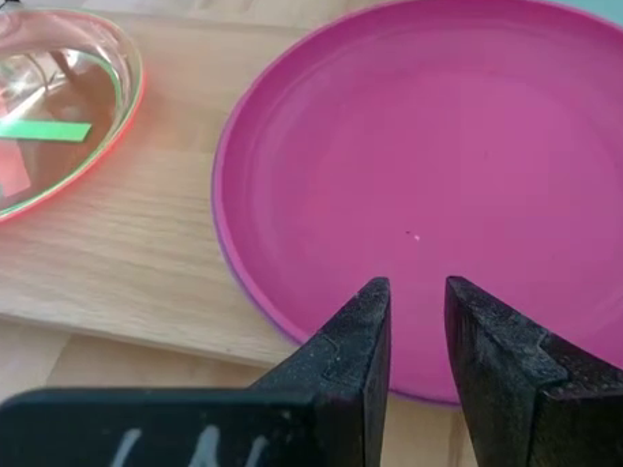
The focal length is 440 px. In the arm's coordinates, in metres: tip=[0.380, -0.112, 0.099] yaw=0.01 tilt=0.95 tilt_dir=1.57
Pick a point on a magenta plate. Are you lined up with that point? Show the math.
Magenta plate: at (472, 139)
Going straight down, the gripper lands at: (406, 355)
Gap right in the image ≈ 0.035 m
Gap up in the image ≈ 0.105 m
Image right, in the arm's axes = (cos(yaw), sin(yaw)) = (cos(0.01), sin(0.01)) = (1.000, 0.010)
Image up, in the arm's axes = (-sin(yaw), cos(yaw)) = (-0.010, 1.000)
Move = gap right * image right + gap up * image up = 0.035 * (1.000, 0.010) + 0.105 * (-0.010, 1.000) = (0.034, 0.105) m
Target = tip + move = (0.380, -0.112) + (0.034, 0.105) = (0.414, -0.007) m
Distance to move = sqrt(0.034^2 + 0.105^2) = 0.110 m
Lined up (within 0.02 m)? 0.110 >= 0.02, so no
